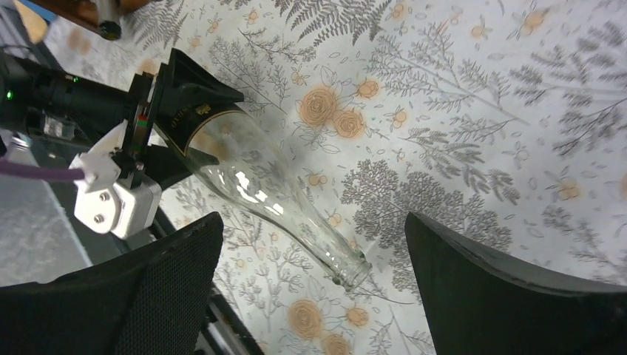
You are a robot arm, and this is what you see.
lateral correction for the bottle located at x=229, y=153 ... left
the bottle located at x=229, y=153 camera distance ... 310mm
